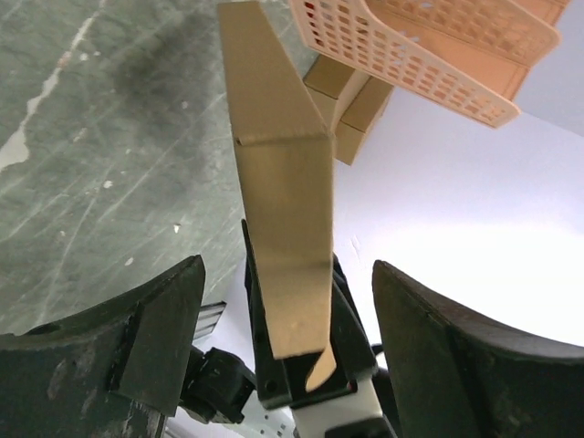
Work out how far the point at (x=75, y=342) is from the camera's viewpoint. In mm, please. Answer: The depth is 64 mm.
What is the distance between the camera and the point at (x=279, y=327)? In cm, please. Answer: The depth is 17 cm.
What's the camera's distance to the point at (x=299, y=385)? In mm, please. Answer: Close to 235 mm.
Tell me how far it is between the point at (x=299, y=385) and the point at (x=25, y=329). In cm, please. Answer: That's roughly 21 cm.
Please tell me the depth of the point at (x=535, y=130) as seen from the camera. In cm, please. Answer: 80 cm or so.
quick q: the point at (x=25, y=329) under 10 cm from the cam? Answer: No.
